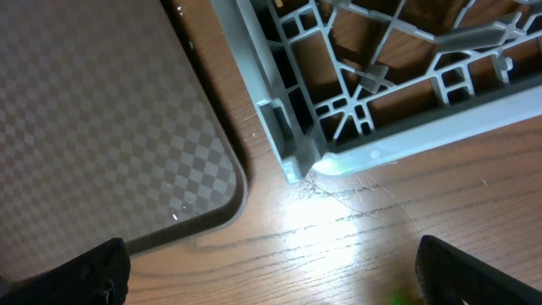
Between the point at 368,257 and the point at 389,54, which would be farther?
the point at 368,257

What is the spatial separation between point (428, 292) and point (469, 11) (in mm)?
198

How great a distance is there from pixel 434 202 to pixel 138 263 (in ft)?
1.012

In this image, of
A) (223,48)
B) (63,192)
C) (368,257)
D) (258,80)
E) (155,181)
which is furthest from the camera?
(63,192)

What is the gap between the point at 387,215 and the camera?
25.5cm

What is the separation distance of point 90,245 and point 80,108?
0.159 m

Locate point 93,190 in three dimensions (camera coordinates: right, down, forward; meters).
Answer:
(-0.189, 0.040, 0.310)

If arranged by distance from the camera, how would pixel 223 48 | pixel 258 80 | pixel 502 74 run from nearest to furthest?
pixel 258 80 < pixel 502 74 < pixel 223 48

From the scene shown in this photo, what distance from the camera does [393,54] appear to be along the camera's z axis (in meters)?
0.216

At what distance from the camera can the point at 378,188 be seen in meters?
0.250

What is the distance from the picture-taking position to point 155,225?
306mm

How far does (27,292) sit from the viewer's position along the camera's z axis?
0.194 feet

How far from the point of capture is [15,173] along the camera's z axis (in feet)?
1.073

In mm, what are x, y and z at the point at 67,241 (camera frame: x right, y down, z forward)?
(-239, 105, 340)

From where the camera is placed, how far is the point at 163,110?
0.880ft

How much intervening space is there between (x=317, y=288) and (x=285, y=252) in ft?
0.161

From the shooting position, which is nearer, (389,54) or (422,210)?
(389,54)

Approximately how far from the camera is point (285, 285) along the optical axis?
11.67 inches

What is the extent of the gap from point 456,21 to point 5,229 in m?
0.513

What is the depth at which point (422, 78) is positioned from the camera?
205mm

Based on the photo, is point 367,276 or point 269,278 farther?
point 269,278

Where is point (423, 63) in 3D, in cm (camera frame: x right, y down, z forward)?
(11.0, -6.4, 21.3)

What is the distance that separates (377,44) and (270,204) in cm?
15.9
